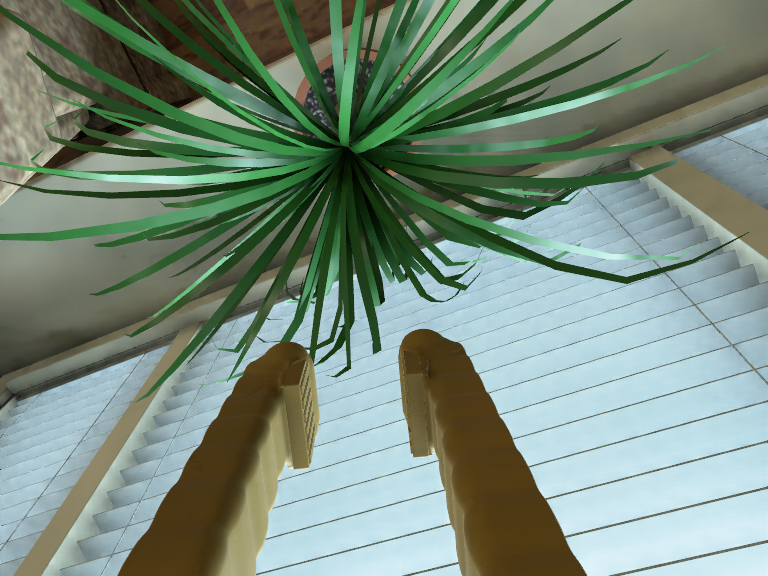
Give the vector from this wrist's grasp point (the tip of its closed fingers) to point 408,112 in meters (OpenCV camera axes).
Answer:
(0.032, -0.196, 0.262)

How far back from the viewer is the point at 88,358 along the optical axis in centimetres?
120.1

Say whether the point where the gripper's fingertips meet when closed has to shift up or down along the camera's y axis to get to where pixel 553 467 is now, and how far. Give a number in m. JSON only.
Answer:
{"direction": "down", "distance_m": 0.119}

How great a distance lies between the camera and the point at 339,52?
1.846 feet

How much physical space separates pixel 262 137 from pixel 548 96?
1.960 feet

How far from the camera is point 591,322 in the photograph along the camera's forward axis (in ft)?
2.134

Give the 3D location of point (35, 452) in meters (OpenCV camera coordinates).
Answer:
(-0.622, 0.293, 0.995)

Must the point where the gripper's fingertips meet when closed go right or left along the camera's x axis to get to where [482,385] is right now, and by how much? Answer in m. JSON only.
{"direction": "right", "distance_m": 0.042}

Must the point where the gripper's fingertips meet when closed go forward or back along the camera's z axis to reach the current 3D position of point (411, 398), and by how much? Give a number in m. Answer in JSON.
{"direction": "back", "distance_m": 0.035}

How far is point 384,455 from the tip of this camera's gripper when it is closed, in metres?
0.399

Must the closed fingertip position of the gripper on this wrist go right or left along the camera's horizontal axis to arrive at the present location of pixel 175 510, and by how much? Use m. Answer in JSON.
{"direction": "left", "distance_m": 0.035}

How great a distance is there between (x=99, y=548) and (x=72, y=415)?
0.444 metres

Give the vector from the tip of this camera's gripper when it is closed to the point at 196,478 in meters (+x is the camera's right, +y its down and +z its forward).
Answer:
(-0.035, 0.006, -0.093)

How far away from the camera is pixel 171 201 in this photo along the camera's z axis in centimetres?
114.9

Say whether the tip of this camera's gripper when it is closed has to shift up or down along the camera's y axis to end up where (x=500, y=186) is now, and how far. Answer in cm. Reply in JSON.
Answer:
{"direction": "up", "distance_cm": 14.1}

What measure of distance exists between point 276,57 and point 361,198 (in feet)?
3.069

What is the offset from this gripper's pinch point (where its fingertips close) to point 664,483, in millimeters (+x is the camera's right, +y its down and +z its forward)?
(236, 116, 218)

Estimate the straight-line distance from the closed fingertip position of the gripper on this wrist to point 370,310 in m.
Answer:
0.359

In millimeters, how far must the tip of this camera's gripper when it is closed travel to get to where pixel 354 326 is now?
664

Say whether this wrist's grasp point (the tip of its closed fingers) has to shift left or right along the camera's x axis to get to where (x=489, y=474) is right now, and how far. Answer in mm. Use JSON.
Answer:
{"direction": "right", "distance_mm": 34}
